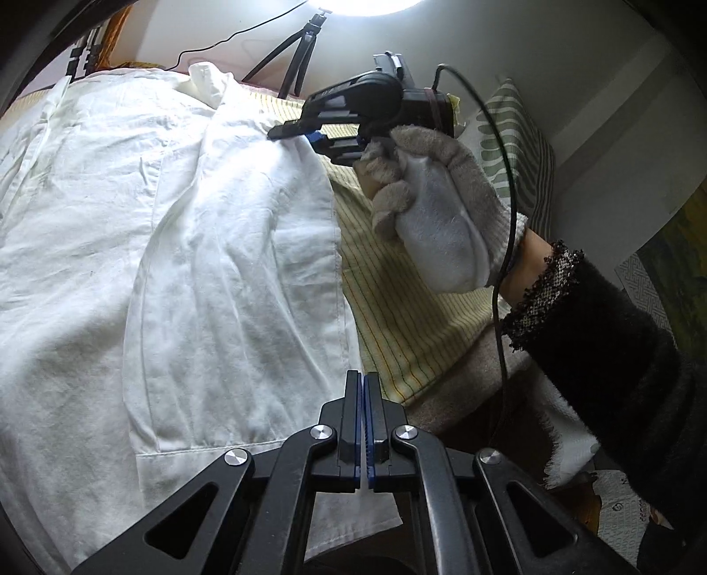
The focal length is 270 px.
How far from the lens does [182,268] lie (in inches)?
4.92

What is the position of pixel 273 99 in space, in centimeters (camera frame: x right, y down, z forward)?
(-13.7, -34.1, 34.5)

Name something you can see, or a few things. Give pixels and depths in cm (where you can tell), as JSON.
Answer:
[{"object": "leaf-print pillow", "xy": [517, 137], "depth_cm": 56.0}, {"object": "yellow striped sheet", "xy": [398, 310], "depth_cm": 22.1}, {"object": "black cable", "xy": [504, 266]}, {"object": "tripod", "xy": [301, 53]}, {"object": "white garment", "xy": [177, 221], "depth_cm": 13.7}]

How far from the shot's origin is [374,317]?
0.201 m

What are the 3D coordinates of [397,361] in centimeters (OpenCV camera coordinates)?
(3.0, 4.1, 19.1)

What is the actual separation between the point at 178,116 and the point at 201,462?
311mm

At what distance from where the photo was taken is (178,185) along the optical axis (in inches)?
5.97

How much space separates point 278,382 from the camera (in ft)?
0.424

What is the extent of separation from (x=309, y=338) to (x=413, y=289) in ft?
0.410

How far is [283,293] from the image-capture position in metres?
0.159

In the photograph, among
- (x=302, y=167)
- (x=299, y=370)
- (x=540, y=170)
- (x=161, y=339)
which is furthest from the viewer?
(x=540, y=170)

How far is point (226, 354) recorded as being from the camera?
11.8 centimetres

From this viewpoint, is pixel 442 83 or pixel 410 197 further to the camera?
pixel 442 83

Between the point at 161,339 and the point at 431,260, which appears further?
the point at 431,260

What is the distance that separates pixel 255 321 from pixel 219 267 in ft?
0.123

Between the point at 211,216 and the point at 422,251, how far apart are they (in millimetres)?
145

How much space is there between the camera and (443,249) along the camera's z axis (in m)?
0.175

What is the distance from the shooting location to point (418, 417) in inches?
7.07
